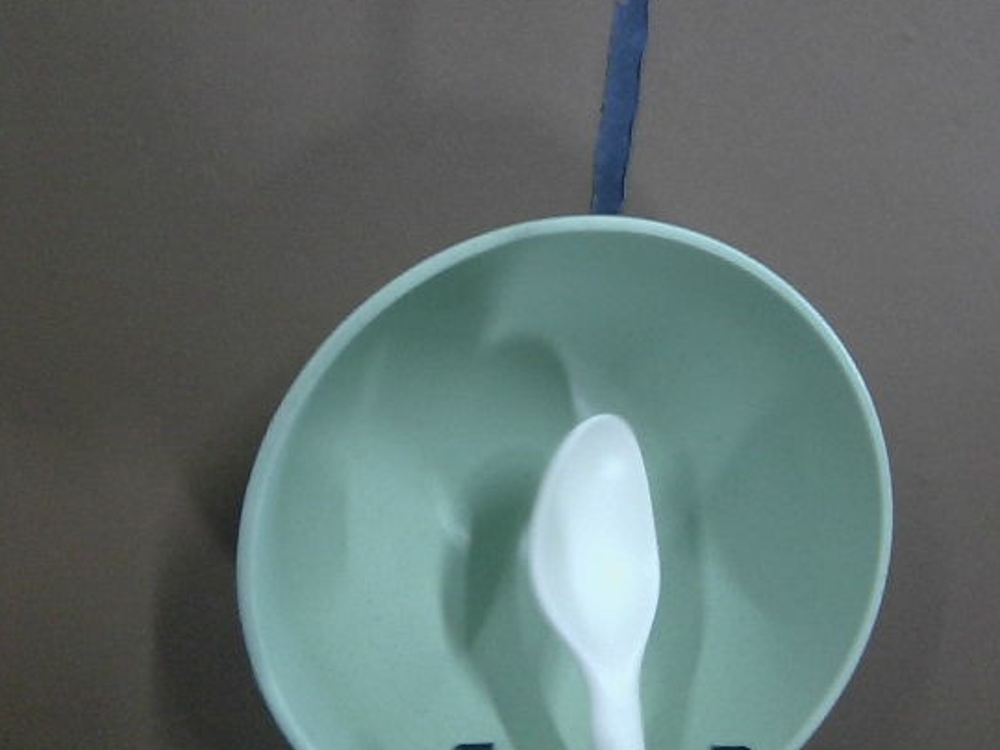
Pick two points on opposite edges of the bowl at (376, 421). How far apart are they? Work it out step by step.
True span ≈ 13.2 cm
Opposite edges: (245, 493), (891, 493)
Apparent span = 891 - 245 = 646 px
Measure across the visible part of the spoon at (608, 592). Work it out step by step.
True span ≈ 2.7 cm
Opposite edges: (534, 592), (660, 592)
Apparent span = 660 - 534 = 126 px
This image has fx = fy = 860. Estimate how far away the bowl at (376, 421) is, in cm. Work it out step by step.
Distance from the camera = focal length × true span / apparent span = 860 × 13.2 / 646 = 17.6 cm
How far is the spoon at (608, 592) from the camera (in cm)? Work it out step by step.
Distance from the camera = focal length × true span / apparent span = 860 × 2.7 / 126 = 18.4 cm
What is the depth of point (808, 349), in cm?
18.2
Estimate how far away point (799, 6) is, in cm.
22.7
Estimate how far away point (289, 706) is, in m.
0.163
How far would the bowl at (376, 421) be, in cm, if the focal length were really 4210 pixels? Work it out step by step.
Distance from the camera = focal length × true span / apparent span = 4210 × 13.2 / 646 = 86.0 cm
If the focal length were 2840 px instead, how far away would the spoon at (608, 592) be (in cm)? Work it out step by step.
Distance from the camera = focal length × true span / apparent span = 2840 × 2.7 / 126 = 60.9 cm
